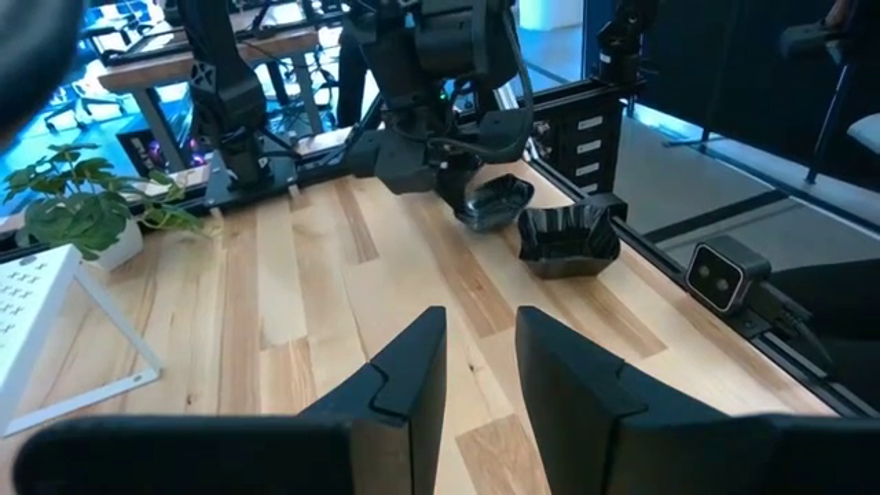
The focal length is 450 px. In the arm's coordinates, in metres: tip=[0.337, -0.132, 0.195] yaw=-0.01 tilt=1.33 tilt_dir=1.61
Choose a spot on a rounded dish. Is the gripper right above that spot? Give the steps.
Rounded dish: pixel (494, 201)
Where the gripper would land: below the image
Gap right in the image ≈ 0.015 m
Gap up in the image ≈ 0.357 m
Image right, in the arm's axes = (cos(yaw), sin(yaw)) = (cos(-0.01), sin(-0.01)) = (1.000, -0.010)
Image up, in the arm's axes = (-sin(yaw), cos(yaw)) = (0.010, 1.000)
Move = gap right × image right + gap up × image up = 0.015 × (1.000, -0.010) + 0.357 × (0.010, 1.000) = (0.019, 0.357) m
Goal = tip + move = (0.337, -0.132) + (0.019, 0.357) = (0.356, 0.225) m
Length of the move = √(0.019² + 0.357²) = 0.358 m
Lined up (within 0.02 m)? 0.358 ≥ 0.02, so no
